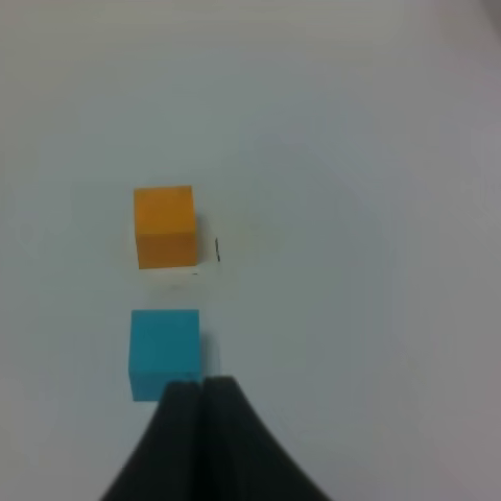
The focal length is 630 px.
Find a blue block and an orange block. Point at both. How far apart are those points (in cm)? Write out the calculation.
Blue block: pixel (164, 334), depth ≈ 36.4 cm
Orange block: pixel (166, 240), depth ≈ 40.9 cm
Gap in the image plane ≈ 5.6 cm
Depth gap = 40.9 − 36.4 = 4.5 cm
Straight-line distance = √(gap in the image plane² + depth gap²) = √(5.6² + 4.5²) = 7.2 cm
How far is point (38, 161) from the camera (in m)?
0.50
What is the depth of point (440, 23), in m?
0.59
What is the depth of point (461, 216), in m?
0.45
